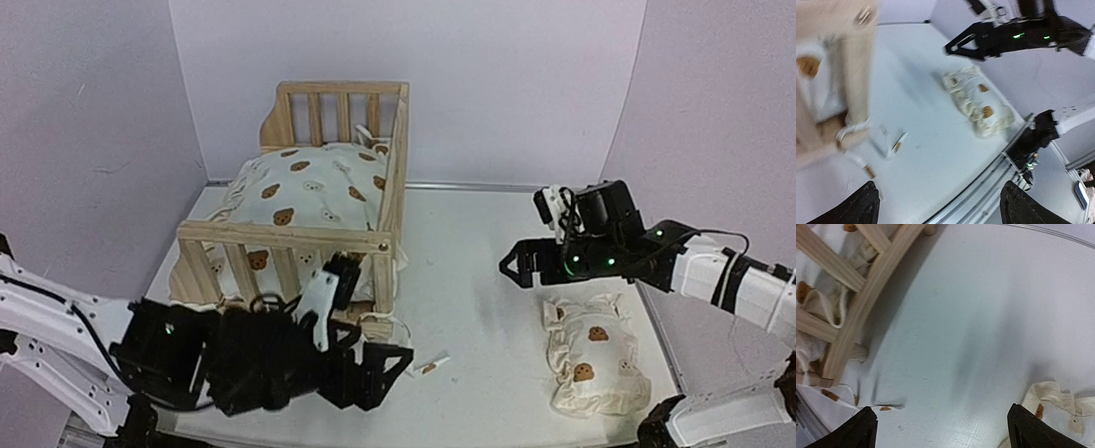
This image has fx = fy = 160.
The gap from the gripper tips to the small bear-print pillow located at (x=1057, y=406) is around 19.3 cm.
